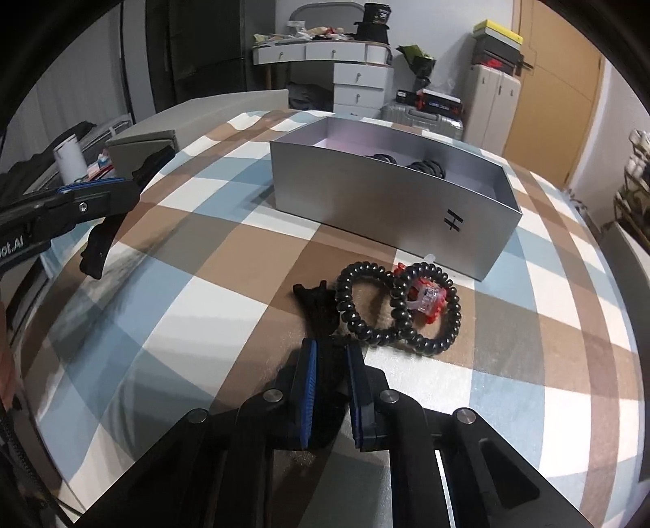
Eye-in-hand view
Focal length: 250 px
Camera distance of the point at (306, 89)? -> 147.9 cm
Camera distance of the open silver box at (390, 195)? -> 15.2 cm
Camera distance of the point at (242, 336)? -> 13.1 cm
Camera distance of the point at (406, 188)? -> 14.3 cm
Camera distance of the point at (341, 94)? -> 129.4 cm
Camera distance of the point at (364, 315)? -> 14.3 cm
